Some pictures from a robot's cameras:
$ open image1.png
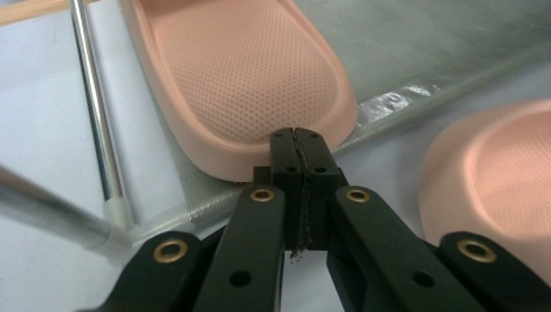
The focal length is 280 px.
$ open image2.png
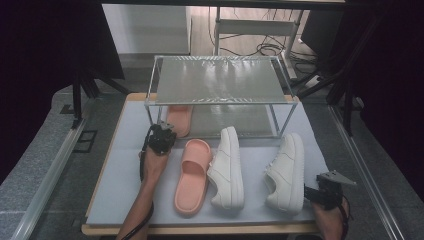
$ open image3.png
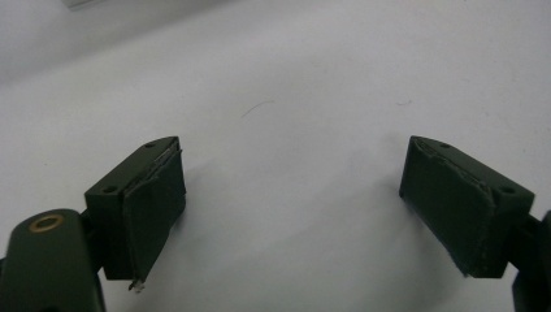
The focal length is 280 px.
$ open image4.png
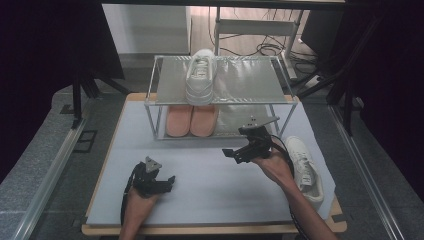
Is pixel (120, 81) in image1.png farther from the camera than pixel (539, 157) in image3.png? Yes
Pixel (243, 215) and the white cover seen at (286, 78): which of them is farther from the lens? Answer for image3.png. The white cover seen at (286, 78)
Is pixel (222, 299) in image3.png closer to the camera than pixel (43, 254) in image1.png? Yes
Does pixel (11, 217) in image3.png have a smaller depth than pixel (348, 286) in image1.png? No
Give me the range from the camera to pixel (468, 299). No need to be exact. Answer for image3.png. Approximately 9 centimeters
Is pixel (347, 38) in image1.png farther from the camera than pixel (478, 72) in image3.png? Yes
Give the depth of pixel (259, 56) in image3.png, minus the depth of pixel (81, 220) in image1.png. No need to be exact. 5 centimeters
